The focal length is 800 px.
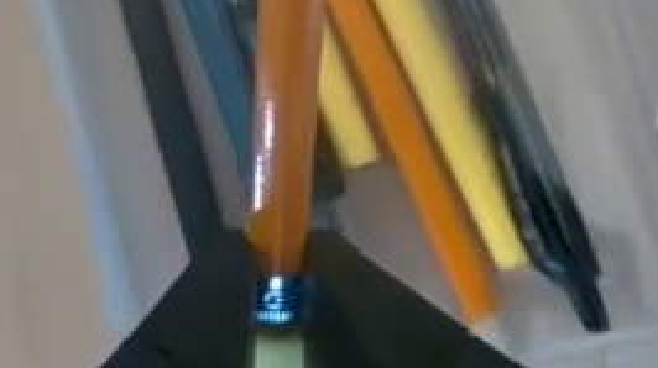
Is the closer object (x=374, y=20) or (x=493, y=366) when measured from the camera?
(x=493, y=366)

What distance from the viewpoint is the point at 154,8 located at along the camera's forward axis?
18.5cm

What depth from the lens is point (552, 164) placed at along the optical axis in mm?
177

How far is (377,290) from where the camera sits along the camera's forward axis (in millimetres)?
87

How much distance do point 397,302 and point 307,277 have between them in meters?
0.014

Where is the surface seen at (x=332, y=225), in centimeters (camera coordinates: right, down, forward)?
(0.0, 0.9, 18.2)

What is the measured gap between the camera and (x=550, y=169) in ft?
0.579

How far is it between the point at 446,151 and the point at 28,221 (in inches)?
3.94

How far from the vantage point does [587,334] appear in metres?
0.180

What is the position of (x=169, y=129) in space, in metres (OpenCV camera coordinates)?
(-0.038, -0.013, 0.185)

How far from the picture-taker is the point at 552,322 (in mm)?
181

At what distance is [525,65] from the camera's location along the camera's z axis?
18.1 centimetres

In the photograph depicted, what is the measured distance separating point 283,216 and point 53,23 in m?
0.123

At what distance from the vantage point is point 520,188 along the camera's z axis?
0.174m

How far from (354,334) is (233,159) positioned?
0.110 m

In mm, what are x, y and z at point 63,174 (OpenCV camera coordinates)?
(-65, -2, 189)

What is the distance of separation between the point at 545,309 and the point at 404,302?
0.344 ft

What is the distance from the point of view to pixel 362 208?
0.602 feet

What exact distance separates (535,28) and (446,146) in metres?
0.034

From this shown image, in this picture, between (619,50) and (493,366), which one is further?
(619,50)
